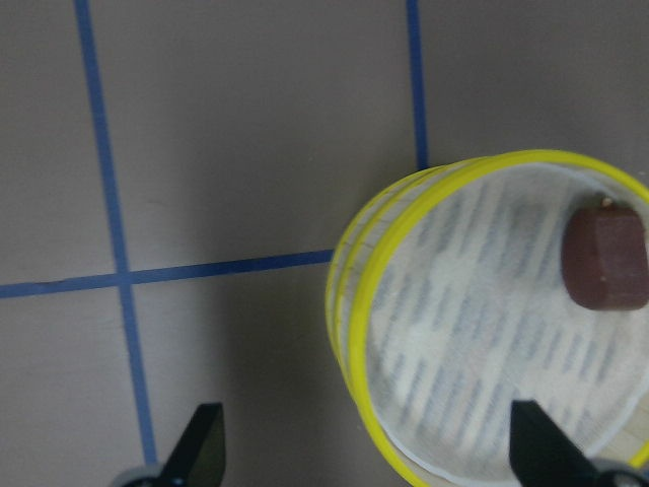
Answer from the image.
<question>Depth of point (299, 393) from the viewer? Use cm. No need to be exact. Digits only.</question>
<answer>39</answer>
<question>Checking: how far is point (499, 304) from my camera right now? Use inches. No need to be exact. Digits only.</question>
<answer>12</answer>
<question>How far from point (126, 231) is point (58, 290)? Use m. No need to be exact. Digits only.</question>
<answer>0.07</answer>
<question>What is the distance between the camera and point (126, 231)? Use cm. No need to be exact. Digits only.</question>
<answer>35</answer>
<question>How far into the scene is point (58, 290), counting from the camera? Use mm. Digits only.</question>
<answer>352</answer>
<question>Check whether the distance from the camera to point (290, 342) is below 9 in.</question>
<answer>no</answer>
